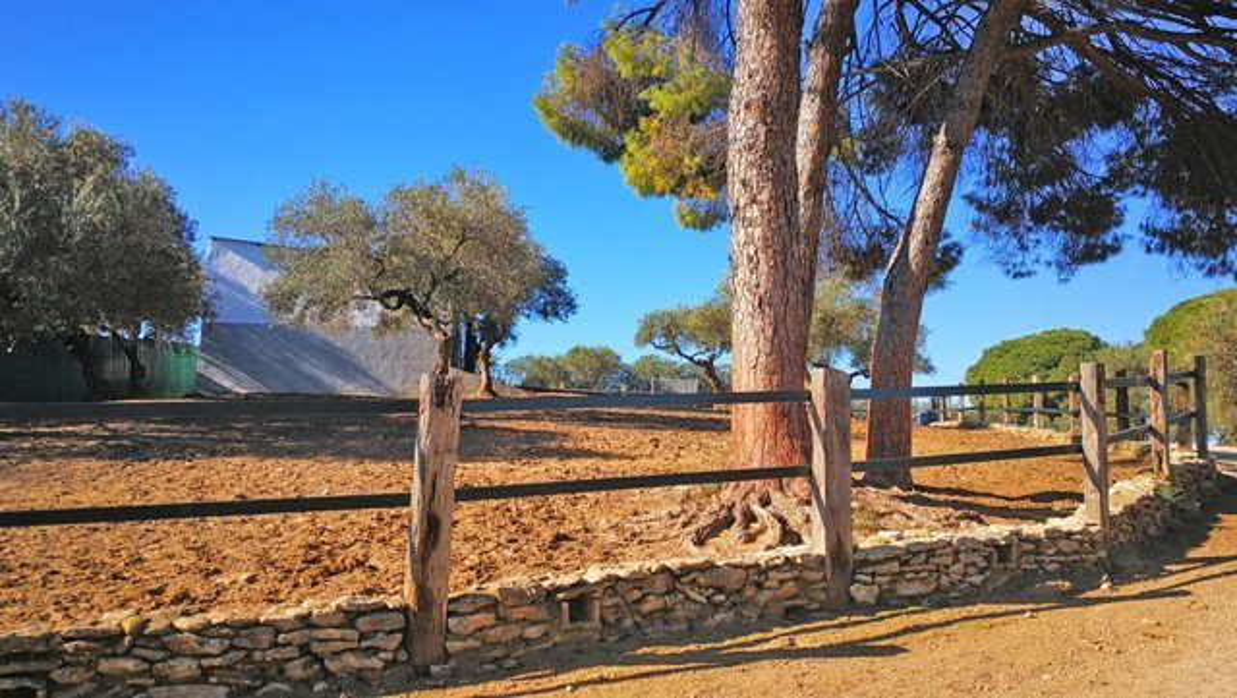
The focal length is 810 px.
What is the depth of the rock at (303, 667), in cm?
388.9
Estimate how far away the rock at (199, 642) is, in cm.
376.6
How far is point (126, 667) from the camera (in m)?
3.672
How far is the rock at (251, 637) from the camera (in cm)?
383.8
